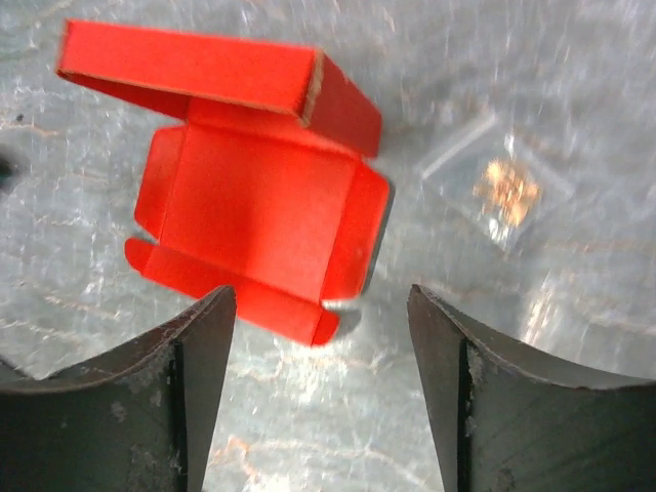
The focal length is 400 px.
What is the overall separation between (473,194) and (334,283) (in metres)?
0.082

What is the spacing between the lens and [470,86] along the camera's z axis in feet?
0.626

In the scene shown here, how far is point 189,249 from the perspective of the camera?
246 mm

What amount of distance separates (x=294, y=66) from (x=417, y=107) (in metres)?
0.087

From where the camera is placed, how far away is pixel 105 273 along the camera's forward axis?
274mm

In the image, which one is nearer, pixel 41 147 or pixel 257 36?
pixel 257 36

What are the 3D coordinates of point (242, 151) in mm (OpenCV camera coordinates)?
(-49, -56, 235)

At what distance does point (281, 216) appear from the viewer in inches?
8.81

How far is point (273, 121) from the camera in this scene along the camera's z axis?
0.227m

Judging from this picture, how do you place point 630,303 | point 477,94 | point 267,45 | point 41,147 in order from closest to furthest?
point 267,45 → point 630,303 → point 477,94 → point 41,147

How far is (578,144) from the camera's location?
174mm

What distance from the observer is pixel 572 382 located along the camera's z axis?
6.4 cm

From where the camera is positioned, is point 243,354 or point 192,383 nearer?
point 192,383

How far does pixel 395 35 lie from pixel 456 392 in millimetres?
180

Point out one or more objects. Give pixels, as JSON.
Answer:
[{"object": "small clear packet", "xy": [498, 190]}]

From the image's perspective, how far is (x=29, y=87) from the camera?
12.06 inches

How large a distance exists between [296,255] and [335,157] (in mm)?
57

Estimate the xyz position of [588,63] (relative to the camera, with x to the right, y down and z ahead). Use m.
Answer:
(0.115, -0.080, 0.173)
